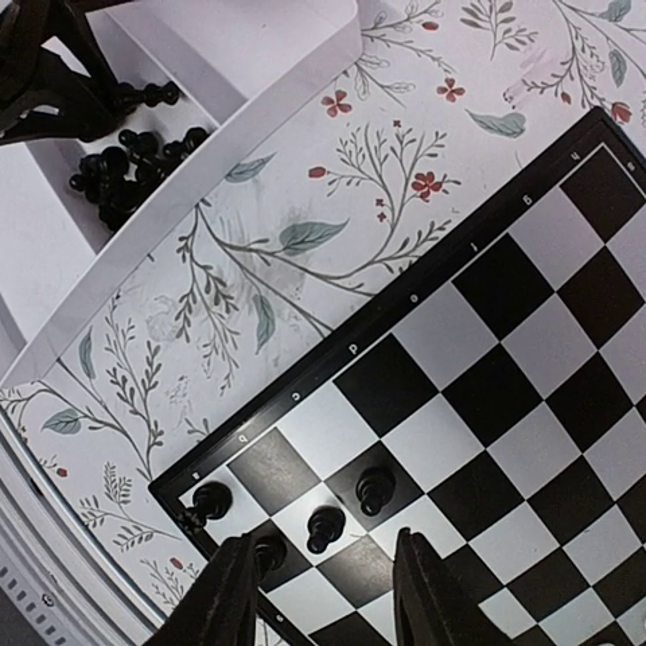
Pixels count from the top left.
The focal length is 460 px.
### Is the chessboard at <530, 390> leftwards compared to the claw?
No

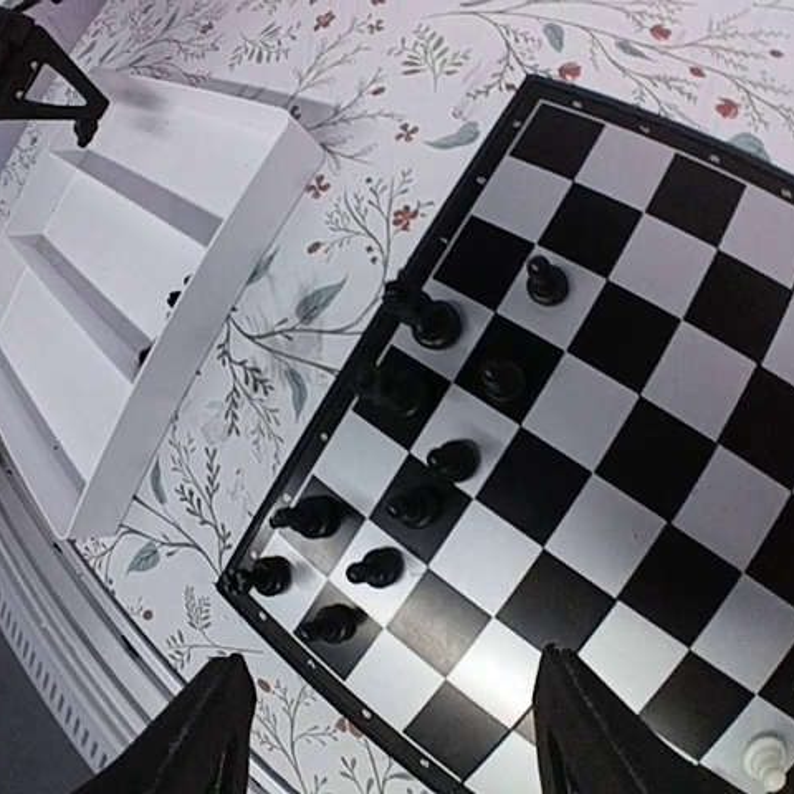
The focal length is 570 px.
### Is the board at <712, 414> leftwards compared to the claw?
No

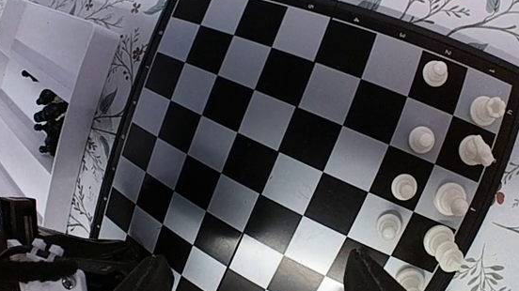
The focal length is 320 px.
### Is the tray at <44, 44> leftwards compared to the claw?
Yes

